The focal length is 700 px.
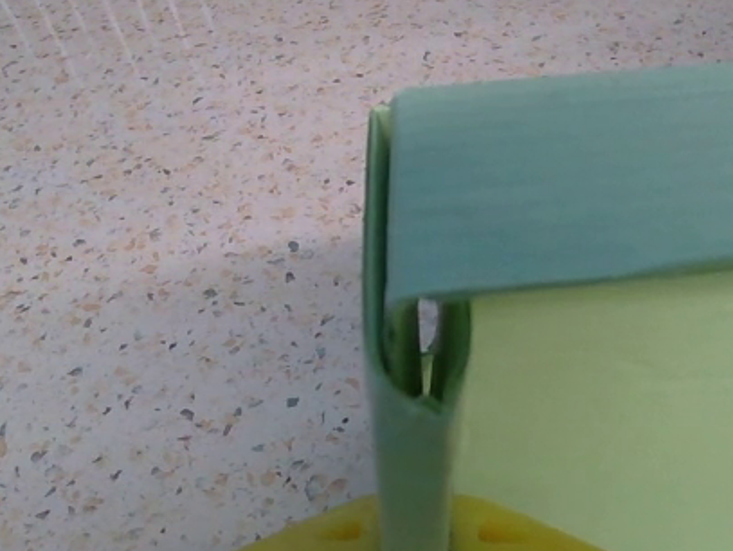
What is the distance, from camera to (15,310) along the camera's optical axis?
0.204 m

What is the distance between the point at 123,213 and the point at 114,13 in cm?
14.1

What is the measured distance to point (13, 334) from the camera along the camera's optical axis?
0.197 m

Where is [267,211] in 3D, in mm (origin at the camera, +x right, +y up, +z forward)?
(-30, 19, 215)

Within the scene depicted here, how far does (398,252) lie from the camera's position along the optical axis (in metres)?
0.052

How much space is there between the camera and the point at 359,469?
6.07 inches

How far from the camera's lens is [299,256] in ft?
0.659

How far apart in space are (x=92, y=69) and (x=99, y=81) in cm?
1.2

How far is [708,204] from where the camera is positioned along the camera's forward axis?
51 mm

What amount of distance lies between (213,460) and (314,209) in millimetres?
83

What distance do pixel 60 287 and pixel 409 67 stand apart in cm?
14.1

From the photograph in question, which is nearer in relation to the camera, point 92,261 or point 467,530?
point 467,530

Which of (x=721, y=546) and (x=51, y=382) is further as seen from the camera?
(x=51, y=382)

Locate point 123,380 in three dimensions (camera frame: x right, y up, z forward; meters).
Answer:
(-0.061, -0.027, 0.181)

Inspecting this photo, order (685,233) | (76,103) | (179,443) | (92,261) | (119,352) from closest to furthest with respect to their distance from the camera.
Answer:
(685,233) < (179,443) < (119,352) < (92,261) < (76,103)

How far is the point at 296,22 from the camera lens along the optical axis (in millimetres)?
292

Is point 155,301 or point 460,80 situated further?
point 460,80

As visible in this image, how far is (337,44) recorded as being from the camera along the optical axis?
0.904 feet

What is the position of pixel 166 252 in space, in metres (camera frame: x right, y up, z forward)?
(-0.058, 0.007, 0.210)

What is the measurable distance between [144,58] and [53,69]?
0.039 metres

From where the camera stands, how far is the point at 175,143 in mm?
246

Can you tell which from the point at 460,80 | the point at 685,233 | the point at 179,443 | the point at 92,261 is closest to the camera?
the point at 685,233

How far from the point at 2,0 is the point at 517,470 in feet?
1.151
